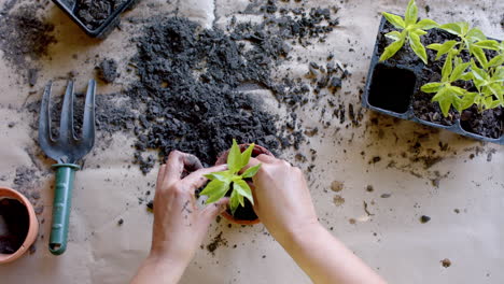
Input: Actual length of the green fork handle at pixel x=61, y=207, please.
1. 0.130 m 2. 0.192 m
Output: 1
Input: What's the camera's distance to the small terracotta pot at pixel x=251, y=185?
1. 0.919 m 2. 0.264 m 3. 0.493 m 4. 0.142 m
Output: 1
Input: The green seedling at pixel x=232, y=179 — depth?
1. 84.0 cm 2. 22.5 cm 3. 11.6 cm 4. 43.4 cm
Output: 1
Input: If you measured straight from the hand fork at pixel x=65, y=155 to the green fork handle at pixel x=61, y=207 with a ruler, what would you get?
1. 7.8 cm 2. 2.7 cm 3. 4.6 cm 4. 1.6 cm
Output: 1
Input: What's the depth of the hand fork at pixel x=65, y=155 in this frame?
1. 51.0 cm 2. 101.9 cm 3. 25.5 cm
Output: 2
